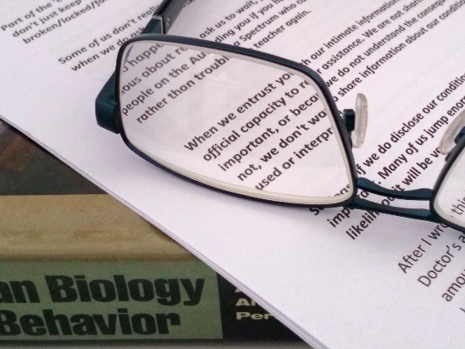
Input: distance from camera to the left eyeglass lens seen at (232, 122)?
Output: 167 mm.
